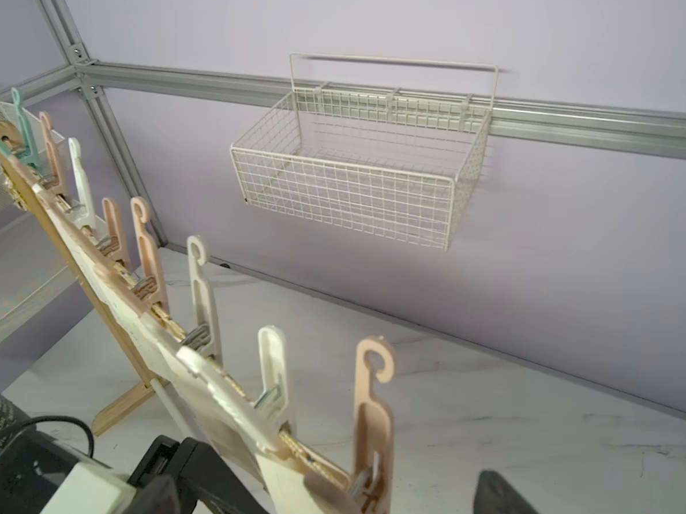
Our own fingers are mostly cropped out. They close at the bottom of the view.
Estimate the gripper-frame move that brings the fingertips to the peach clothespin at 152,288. left: 10.2 cm, down: 2.2 cm, forward: 14.0 cm
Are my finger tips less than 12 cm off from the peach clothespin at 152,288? no
